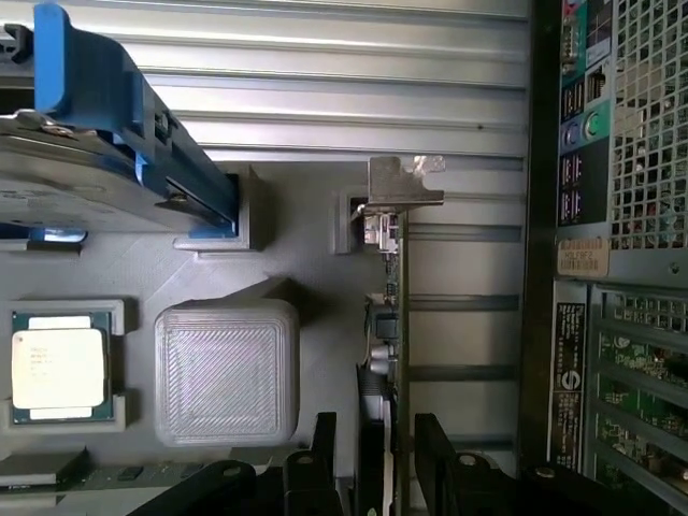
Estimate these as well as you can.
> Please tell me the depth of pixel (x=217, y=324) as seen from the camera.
8.3cm.
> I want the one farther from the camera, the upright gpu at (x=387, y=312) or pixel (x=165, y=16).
Pixel (x=165, y=16).
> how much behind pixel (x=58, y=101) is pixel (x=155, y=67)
16.4cm.
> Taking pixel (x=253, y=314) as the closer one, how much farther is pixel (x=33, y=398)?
11.4cm.
